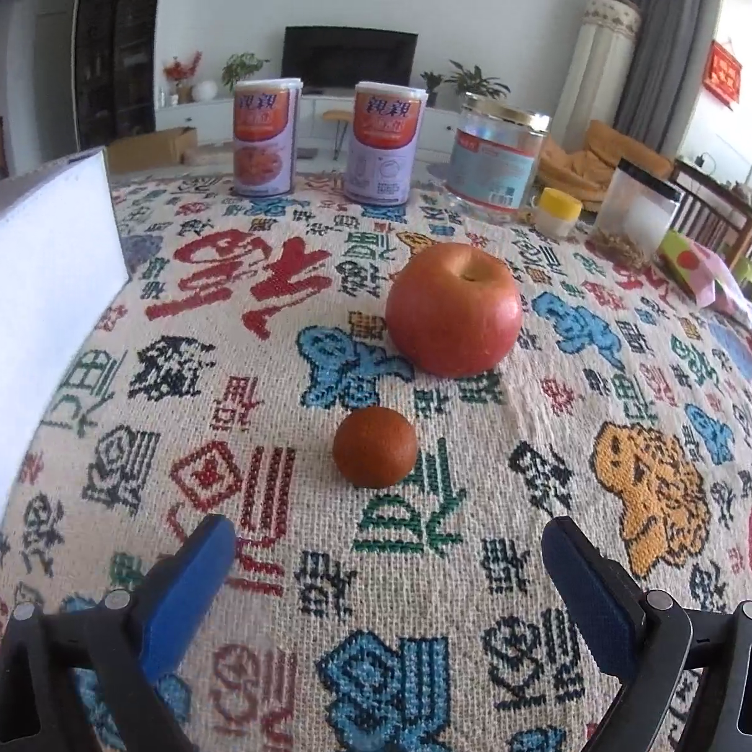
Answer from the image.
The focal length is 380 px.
The large red apple at pixel column 452, row 306 width?
A: 0.044 m B: 0.064 m

B

how far away is the large red apple at pixel column 452, row 306 from the small orange fruit at pixel column 373, row 440
A: 0.070 m B: 0.121 m C: 0.041 m D: 0.023 m

A

open gripper how much for the small orange fruit at pixel column 373, row 440?
A: 0.031 m B: 0.021 m C: 0.047 m

A

